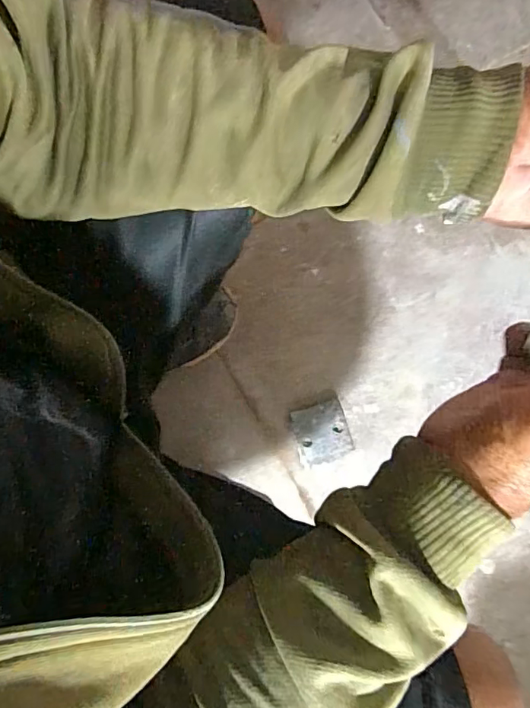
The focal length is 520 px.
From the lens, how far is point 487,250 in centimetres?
80.6

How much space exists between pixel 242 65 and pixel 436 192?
126 mm

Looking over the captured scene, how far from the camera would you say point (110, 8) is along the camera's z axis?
264 millimetres

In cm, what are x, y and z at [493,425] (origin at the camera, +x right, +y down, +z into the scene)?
(11.5, 3.6, 27.5)

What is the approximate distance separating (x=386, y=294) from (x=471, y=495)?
1.747 ft

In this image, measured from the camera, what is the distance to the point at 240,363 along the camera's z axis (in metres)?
0.742

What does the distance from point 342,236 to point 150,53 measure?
21.08 inches

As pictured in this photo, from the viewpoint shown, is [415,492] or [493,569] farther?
[493,569]

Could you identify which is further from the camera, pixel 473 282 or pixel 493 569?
pixel 473 282

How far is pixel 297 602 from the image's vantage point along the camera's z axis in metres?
0.276

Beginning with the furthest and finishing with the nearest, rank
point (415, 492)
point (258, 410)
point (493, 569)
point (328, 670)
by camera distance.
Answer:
point (258, 410), point (493, 569), point (415, 492), point (328, 670)

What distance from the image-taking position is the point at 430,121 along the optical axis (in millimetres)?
281

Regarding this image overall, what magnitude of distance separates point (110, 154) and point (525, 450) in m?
0.266

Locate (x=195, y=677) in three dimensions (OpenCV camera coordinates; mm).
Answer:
(-38, 168, 271)

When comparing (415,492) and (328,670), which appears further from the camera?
(415,492)

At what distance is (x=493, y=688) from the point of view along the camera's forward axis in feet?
1.051

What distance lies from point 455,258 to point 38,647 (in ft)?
2.441

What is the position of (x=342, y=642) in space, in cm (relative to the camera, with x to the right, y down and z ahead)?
(3.7, 14.3, 26.3)

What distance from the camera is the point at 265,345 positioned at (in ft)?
2.454

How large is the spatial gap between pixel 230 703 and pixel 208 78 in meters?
0.320

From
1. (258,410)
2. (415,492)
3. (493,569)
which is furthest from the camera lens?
(258,410)

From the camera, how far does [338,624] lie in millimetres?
268

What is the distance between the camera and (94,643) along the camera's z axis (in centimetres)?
20.3
